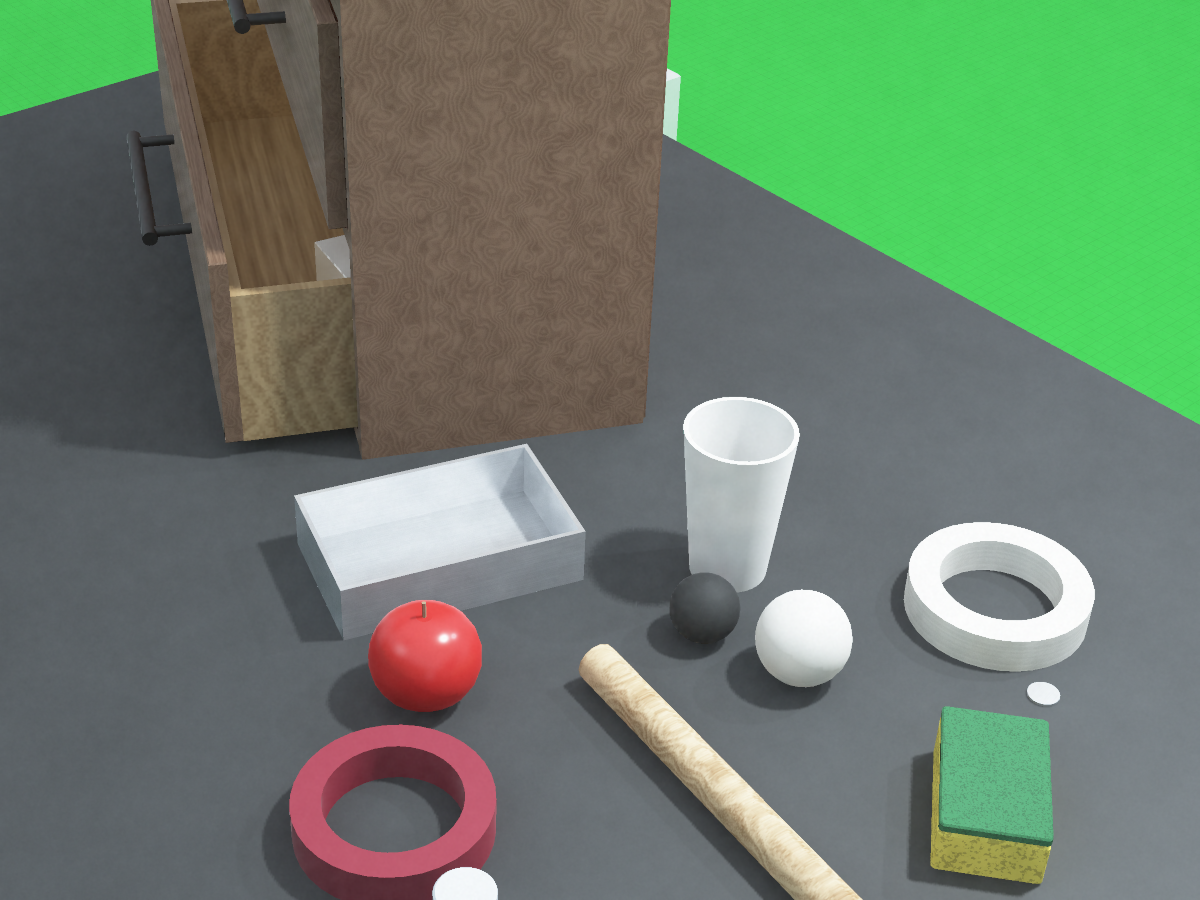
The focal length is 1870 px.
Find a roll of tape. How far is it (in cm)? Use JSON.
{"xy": [986, 632], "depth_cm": 111.5}
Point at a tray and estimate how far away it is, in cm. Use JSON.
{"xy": [438, 533], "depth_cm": 120.4}
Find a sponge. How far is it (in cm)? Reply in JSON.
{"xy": [991, 795], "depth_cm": 99.2}
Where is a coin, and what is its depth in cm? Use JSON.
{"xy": [1043, 694], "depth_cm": 110.5}
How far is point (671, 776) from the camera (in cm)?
104.4
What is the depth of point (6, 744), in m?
1.045
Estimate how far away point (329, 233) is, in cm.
148.3
